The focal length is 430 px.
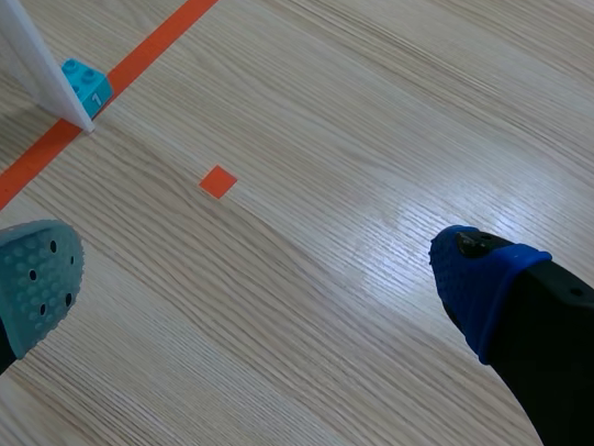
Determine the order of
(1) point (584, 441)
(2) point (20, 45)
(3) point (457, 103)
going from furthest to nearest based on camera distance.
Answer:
(3) point (457, 103)
(2) point (20, 45)
(1) point (584, 441)

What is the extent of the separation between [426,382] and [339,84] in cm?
22.7

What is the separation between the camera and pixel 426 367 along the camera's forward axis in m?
0.27

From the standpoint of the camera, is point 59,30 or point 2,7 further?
point 59,30

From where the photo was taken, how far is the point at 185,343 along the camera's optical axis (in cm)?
26.6

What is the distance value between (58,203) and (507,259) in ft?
0.96

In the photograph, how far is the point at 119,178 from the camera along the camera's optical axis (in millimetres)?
302

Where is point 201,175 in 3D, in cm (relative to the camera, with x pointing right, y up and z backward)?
(-6.8, 3.4, -30.6)

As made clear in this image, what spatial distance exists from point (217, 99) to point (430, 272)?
0.661ft

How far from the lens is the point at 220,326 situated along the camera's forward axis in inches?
10.65

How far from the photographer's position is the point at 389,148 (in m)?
0.32

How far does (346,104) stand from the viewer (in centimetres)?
33.3

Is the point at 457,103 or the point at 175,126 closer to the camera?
the point at 175,126

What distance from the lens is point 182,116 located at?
1.055 ft

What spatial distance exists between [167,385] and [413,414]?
15.0 cm

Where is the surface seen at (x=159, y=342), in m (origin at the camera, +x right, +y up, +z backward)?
(-0.085, -0.074, -0.265)

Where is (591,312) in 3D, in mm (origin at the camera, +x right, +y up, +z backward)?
(47, -14, -68)

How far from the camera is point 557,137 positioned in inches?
13.15

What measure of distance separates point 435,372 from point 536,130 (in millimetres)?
207

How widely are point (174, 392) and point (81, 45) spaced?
10.80 inches

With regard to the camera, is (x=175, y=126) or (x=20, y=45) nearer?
(x=20, y=45)

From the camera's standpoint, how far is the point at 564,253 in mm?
301

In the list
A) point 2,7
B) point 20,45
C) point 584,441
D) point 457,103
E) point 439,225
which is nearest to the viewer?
point 584,441
